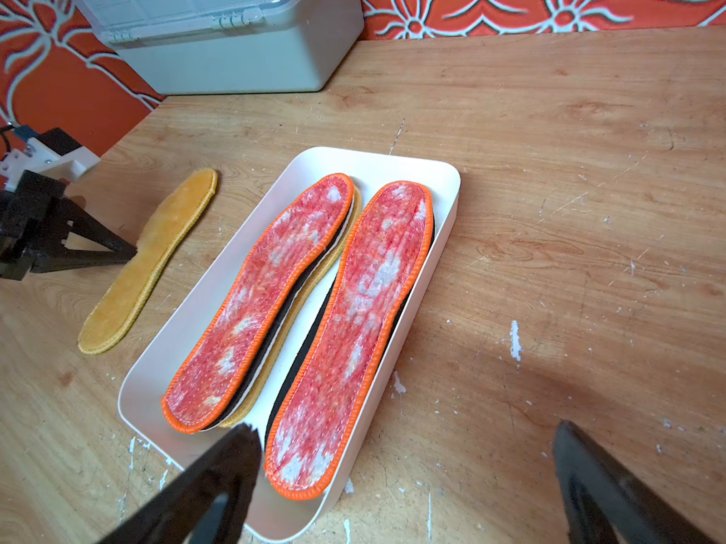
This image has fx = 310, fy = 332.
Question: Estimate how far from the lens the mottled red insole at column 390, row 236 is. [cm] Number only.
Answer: 26.0

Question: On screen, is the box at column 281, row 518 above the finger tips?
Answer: no

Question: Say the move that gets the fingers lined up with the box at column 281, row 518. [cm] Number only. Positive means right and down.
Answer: [-7.9, 13.6]

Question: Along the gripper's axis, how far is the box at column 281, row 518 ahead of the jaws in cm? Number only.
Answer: 4.4

